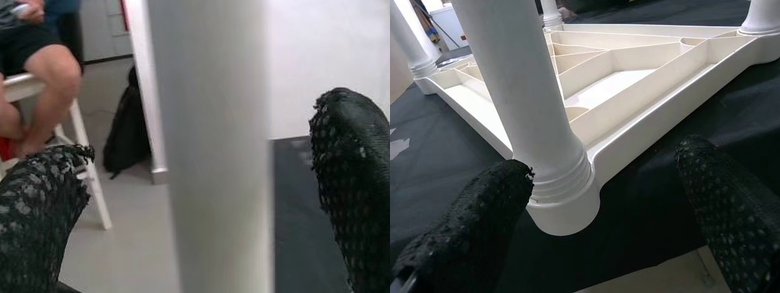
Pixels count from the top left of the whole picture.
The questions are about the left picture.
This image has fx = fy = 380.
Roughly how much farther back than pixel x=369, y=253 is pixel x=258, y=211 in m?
0.035 m
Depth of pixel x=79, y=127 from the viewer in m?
1.089 m
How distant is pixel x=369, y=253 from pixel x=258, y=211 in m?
0.038 m
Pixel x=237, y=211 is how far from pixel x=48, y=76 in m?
1.002 m
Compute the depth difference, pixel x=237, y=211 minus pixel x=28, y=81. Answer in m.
-0.896 m
